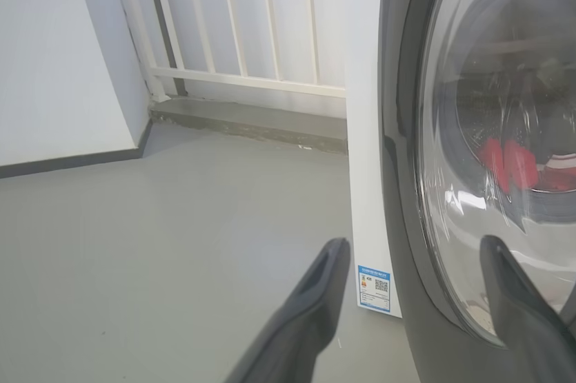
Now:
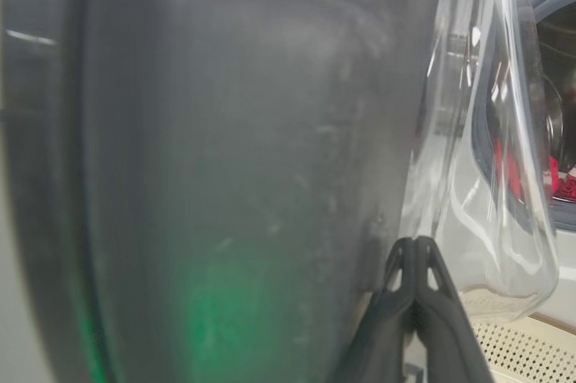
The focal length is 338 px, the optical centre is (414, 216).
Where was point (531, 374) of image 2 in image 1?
hidden
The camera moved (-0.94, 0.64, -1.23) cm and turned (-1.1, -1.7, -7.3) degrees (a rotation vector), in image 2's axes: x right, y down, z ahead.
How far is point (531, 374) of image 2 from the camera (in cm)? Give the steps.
Match in image 1: hidden, so can't triangulate
Depth by eye ≈ 59.0 cm
